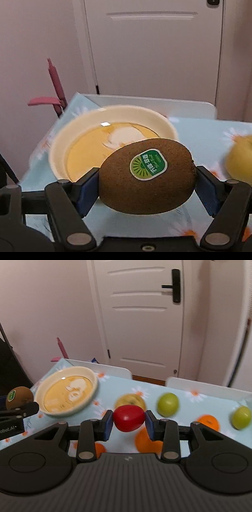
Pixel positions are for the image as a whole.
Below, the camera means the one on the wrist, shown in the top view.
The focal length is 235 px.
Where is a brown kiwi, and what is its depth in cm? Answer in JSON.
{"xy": [147, 179], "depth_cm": 12.4}
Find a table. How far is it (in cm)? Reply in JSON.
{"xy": [201, 126], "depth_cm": 41.8}
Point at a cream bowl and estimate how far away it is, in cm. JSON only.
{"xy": [76, 133], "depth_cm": 39.7}
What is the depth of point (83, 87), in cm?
144.8
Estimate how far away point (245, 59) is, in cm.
119.3
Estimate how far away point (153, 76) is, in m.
1.379
